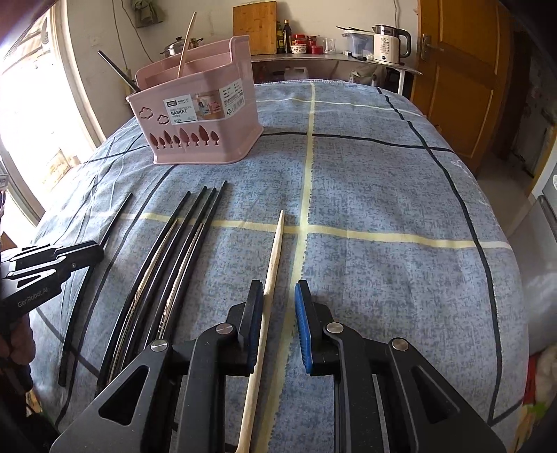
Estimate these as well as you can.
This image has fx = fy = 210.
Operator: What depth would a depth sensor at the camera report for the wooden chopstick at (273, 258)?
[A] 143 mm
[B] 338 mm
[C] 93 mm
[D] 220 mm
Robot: A
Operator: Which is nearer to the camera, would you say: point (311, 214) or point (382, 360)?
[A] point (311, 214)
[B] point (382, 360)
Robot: B
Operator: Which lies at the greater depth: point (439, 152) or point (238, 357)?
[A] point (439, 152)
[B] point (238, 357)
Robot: A
